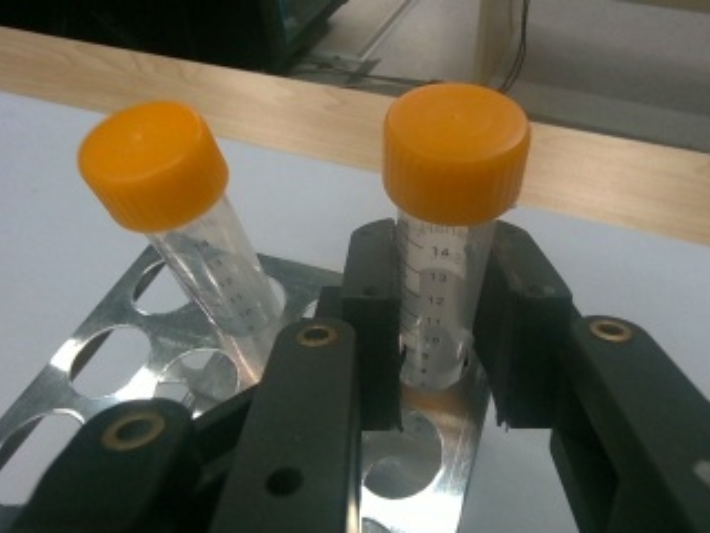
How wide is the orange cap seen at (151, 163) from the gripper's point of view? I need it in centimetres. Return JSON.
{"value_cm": 1.9}

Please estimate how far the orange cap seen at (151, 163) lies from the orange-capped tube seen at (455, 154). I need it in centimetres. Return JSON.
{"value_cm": 4.8}

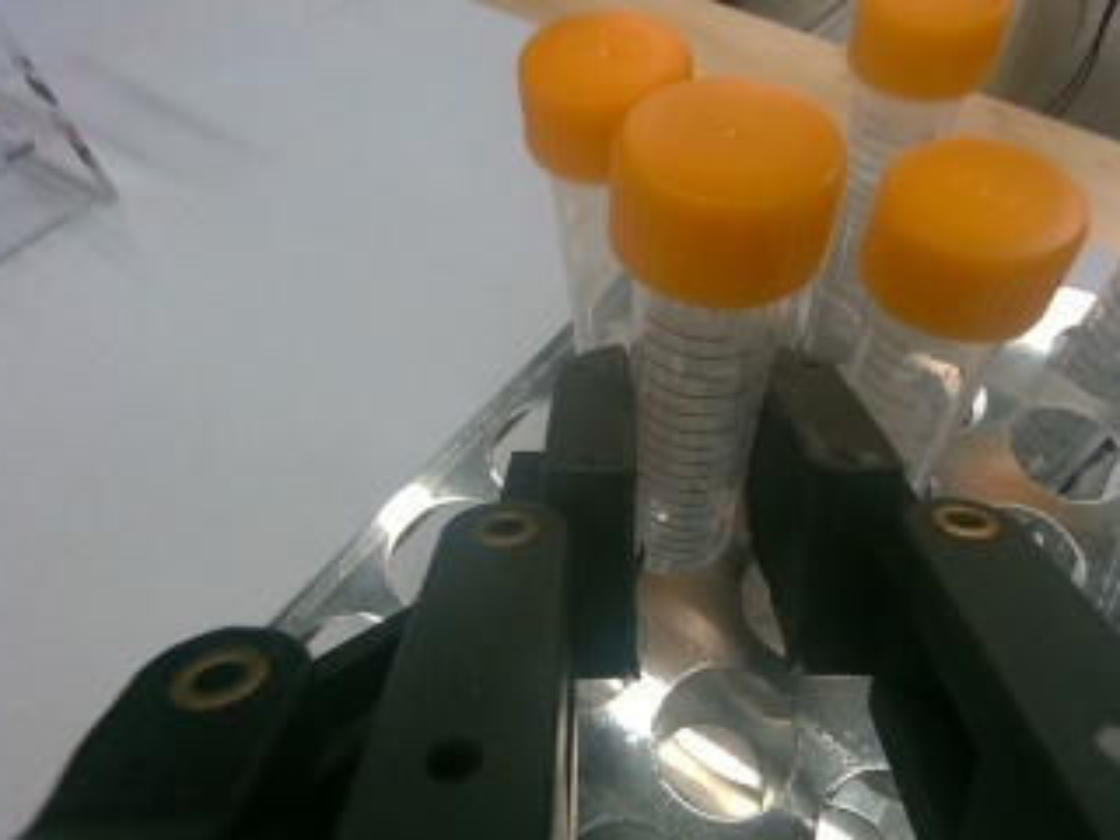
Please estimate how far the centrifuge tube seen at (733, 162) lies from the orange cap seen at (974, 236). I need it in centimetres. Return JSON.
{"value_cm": 3.1}

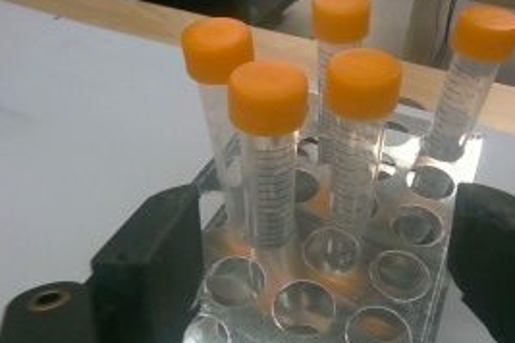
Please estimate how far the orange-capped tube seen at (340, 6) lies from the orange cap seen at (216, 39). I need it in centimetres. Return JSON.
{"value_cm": 5.0}

